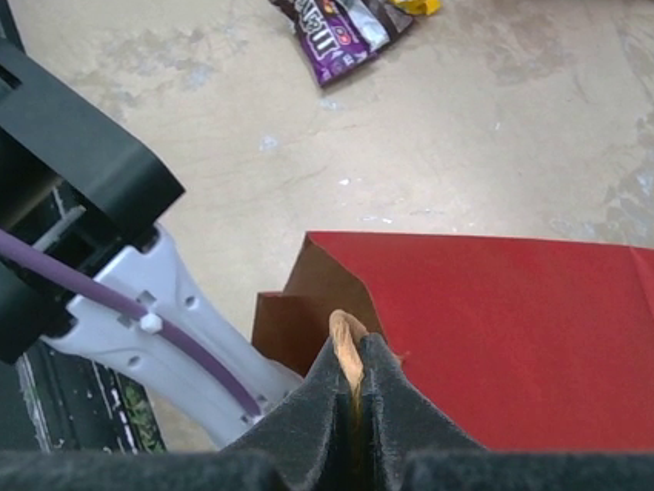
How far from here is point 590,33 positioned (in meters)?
0.588

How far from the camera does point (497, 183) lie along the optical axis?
1.739 ft

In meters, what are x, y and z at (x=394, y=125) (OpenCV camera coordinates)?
(0.063, -0.111, 0.566)

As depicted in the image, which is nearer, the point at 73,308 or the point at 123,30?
the point at 73,308

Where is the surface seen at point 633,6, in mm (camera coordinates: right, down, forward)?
(306, -239, 597)

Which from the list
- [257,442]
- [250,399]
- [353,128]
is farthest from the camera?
[353,128]

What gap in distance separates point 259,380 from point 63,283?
0.115m

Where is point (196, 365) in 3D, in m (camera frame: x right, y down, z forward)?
(-0.058, 0.054, 0.271)

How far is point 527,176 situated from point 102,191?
0.406 meters

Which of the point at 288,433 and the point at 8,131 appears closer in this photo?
the point at 288,433

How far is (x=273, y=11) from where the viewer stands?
63.7cm

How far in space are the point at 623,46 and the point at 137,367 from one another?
21.53 inches

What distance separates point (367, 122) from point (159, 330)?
1.211 feet

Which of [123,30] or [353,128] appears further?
[123,30]

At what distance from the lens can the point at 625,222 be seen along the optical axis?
1.650 feet

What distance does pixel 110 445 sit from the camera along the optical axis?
18.39 inches

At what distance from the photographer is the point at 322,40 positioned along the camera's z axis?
582mm

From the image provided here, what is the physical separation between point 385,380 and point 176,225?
46.4 cm

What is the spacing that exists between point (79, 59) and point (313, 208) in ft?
0.992

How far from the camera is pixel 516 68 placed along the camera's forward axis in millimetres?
579

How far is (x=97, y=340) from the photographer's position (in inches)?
9.30

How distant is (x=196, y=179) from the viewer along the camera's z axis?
0.563 metres

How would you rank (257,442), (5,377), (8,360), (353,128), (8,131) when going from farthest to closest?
(353,128) > (5,377) > (8,131) > (8,360) > (257,442)
